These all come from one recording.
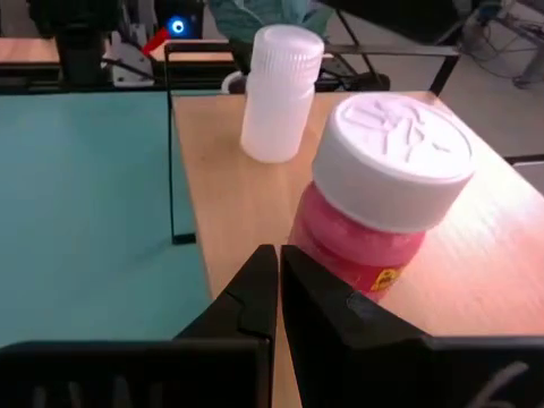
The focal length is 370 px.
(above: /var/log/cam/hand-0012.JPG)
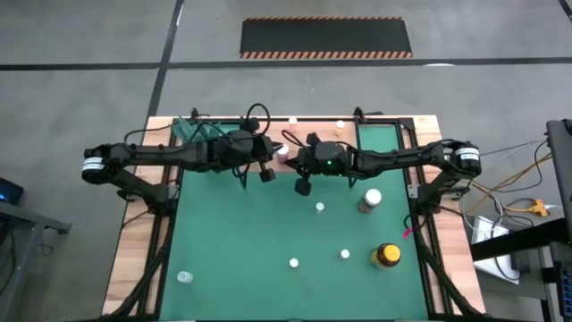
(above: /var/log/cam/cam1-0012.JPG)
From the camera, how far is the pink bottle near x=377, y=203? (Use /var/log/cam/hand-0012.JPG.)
98 millimeters
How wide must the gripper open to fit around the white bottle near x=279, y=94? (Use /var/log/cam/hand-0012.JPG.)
32 millimeters
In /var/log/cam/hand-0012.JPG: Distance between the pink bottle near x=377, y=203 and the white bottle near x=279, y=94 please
86 millimeters
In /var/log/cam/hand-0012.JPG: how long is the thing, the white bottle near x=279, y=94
66 millimeters
